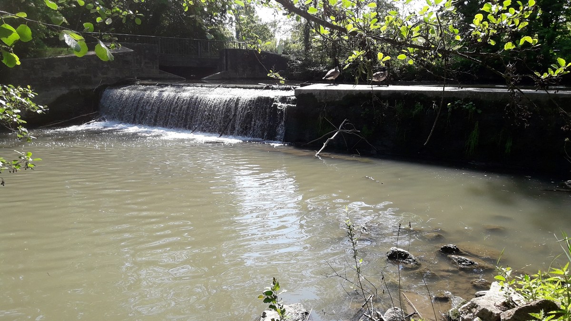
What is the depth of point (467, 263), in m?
3.504
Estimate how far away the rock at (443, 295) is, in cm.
299.2
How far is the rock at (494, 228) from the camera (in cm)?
435.7
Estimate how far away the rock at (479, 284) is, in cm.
317.4
